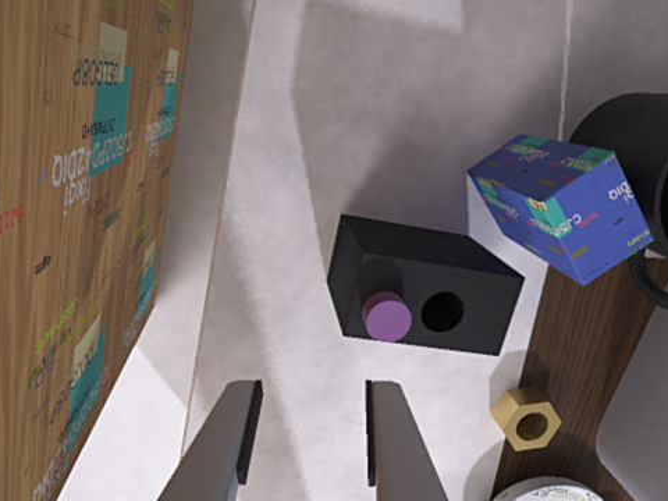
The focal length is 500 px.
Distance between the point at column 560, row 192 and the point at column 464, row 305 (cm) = 7.1
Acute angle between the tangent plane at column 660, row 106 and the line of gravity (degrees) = 0
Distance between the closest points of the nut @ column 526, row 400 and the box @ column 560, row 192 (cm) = 12.0
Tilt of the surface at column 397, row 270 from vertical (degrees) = 90
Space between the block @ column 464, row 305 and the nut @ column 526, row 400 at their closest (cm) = 8.8
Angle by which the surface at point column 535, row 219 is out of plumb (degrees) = 0
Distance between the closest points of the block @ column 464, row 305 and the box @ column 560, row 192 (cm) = 1.9
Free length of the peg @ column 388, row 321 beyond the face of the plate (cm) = 1.1
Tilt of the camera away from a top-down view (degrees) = 20
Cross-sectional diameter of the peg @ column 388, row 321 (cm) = 2.2
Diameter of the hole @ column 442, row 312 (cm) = 2.3
